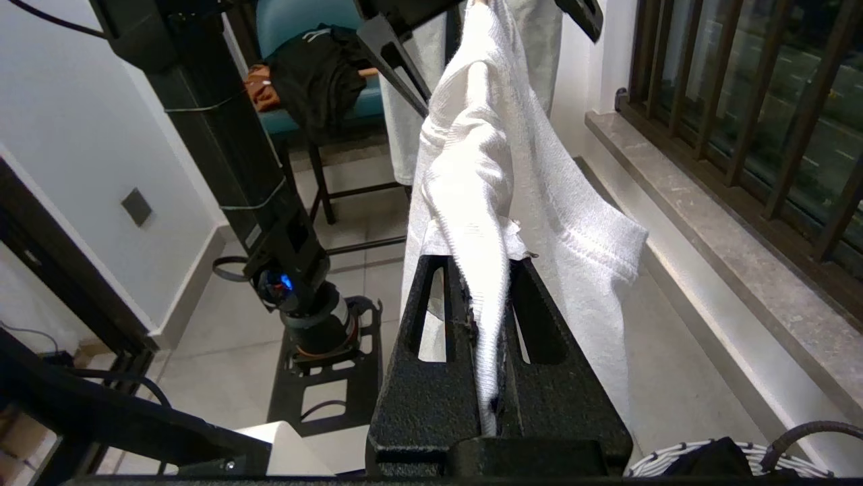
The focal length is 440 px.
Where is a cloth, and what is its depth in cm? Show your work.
Position in the image: (315, 63)
Edge pixels: (301, 34), (342, 119)
Span in pixels = √((342 − 301)² + (119 − 34)²) = 94 px
Actual span ≈ 22.3 cm
Distance from the camera = focal length × actual span ÷ span in pixels = 440 × 22.3 ÷ 94 = 104.4 cm
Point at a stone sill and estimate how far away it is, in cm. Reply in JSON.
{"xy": [810, 329], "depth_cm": 67.1}
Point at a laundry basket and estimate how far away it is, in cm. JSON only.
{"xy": [768, 457], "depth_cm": 52.1}
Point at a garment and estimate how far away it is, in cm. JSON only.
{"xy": [537, 25], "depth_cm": 87.8}
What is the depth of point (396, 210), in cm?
175.6
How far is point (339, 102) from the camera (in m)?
1.09
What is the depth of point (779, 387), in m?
0.78
